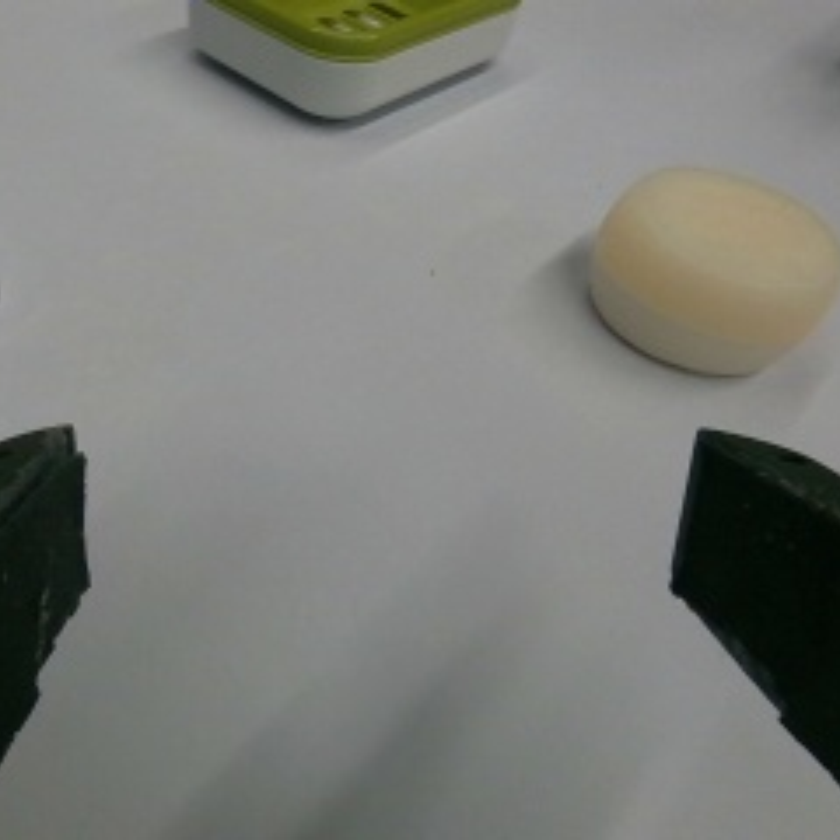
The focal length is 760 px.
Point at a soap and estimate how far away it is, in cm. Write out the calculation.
Pixel: (715, 267)
Edges: (601, 225), (820, 319)
Size in the image = √((820 - 601)² + (319 - 225)²) = 238 px
Real size ≈ 6.5 cm
Depth = focal length × real size / size in the image = 760 × 6.5 / 238 = 20.8 cm
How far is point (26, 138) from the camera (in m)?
0.263
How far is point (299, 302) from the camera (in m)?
0.227
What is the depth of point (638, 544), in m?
0.186
